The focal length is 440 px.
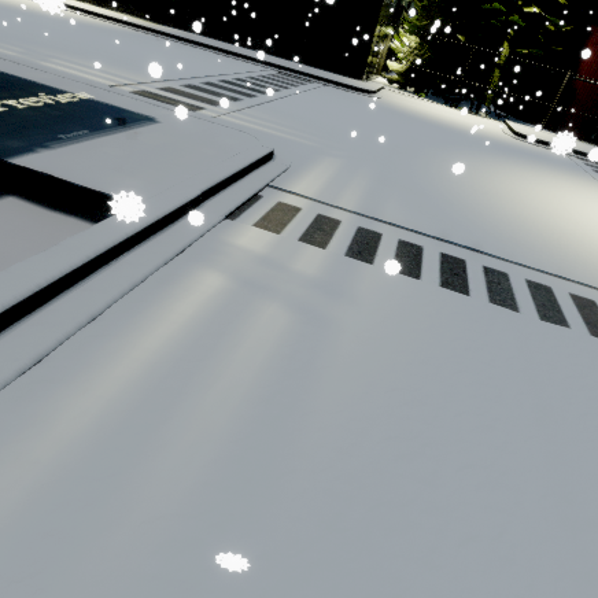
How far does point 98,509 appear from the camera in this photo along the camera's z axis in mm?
2458

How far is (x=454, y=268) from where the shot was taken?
6854mm

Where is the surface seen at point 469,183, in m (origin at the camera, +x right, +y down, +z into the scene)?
(4.52, -3.00, 12.00)

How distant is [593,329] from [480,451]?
3.71m

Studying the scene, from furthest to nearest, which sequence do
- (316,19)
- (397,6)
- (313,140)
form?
1. (397,6)
2. (316,19)
3. (313,140)

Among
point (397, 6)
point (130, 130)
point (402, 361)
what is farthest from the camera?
point (397, 6)

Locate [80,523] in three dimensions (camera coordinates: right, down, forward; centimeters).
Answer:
(-124, 128, 237)

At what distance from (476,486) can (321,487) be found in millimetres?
1246

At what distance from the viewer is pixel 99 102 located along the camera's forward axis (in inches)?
369

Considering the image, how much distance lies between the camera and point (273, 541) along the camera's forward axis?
251 centimetres

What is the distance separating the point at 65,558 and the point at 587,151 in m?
26.9

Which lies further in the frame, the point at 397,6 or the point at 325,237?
the point at 397,6

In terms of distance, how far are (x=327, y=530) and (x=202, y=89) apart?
1482cm

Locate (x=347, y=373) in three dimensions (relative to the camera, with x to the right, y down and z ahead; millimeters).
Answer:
(451, 710, 4030)

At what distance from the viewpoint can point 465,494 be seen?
3.12 m

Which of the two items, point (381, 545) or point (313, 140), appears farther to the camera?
point (313, 140)

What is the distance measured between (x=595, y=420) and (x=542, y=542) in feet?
6.20

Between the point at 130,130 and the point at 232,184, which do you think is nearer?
the point at 232,184

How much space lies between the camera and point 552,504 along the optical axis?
10.5ft

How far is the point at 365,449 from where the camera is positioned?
10.8 feet

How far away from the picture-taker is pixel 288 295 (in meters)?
5.01

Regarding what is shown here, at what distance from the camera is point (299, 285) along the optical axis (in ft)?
17.3

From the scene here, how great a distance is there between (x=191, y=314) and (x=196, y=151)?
463 centimetres
